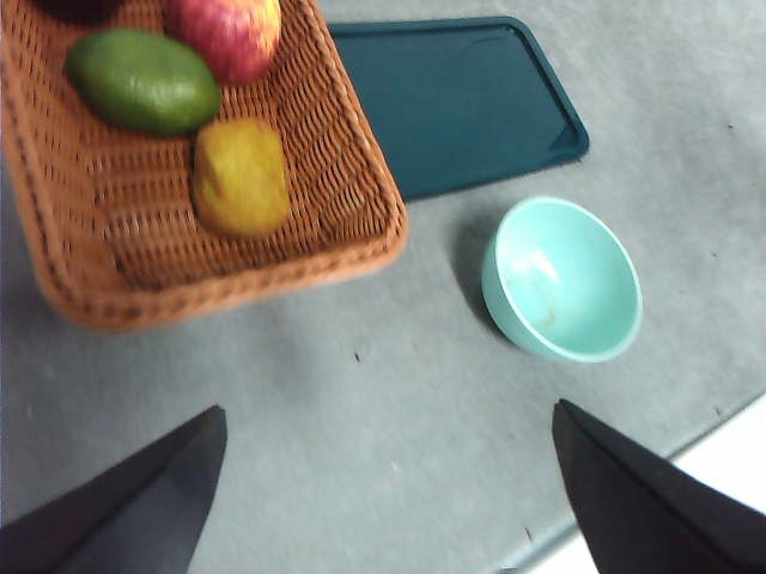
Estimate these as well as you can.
Which way, left or right, should you tell someone standing in front of the camera and facing it to turn so the yellowish fruit is straight ahead? right
If this image were spun half a turn, would the gripper appear left of the yellowish fruit? yes
